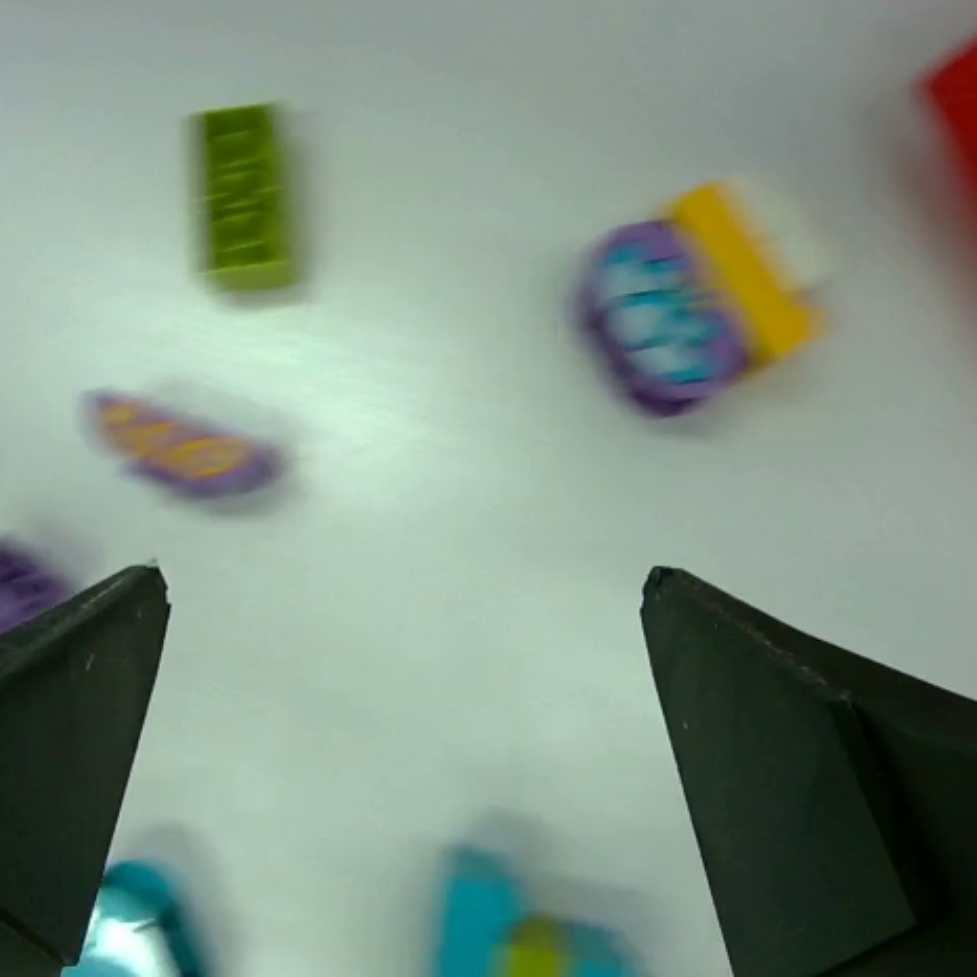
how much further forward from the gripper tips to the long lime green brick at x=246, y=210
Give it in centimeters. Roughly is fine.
18 cm.

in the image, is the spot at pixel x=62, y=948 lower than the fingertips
Yes.

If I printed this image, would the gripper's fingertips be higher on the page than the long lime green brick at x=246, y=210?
No.

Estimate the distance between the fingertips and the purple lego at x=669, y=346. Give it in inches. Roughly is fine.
6 in.

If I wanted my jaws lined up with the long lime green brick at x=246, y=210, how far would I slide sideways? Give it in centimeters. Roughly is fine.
Left by 6 cm.

